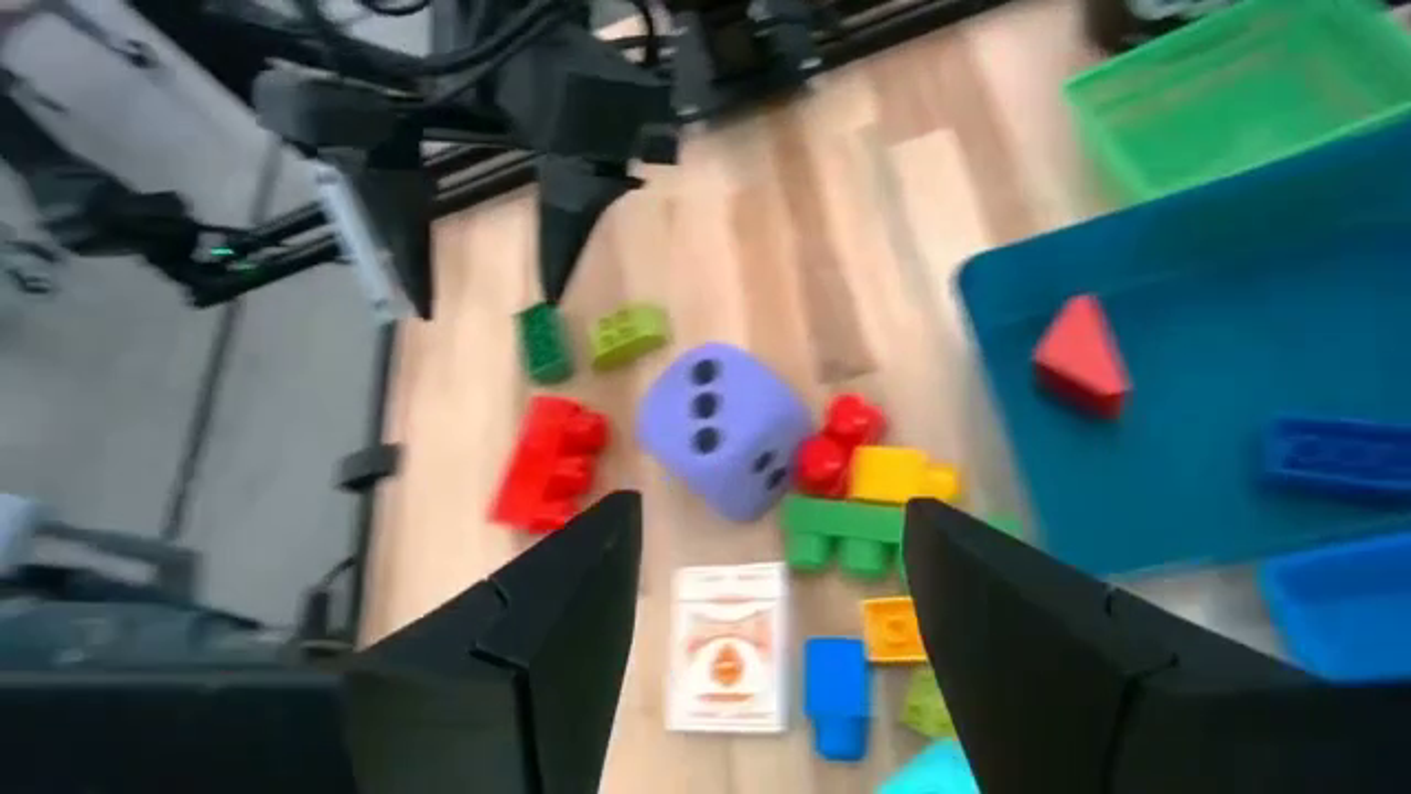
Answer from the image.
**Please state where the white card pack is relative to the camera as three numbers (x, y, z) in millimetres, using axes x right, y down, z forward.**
(12, 159, 399)

